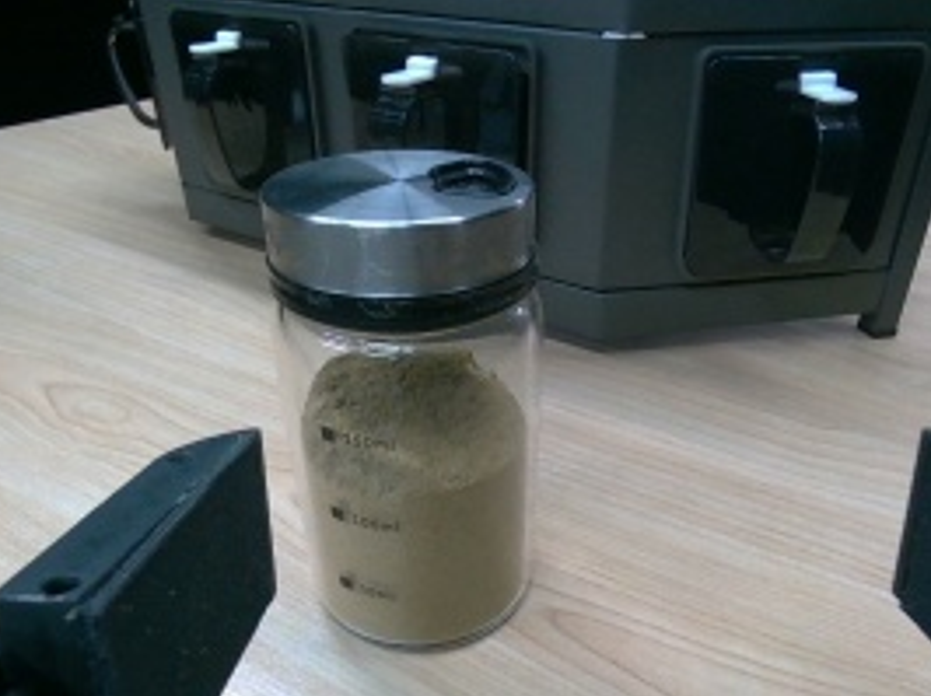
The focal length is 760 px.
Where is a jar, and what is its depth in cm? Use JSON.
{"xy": [404, 400], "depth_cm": 15.9}
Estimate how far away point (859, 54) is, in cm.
26.5
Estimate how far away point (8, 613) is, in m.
0.061
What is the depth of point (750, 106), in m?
0.271
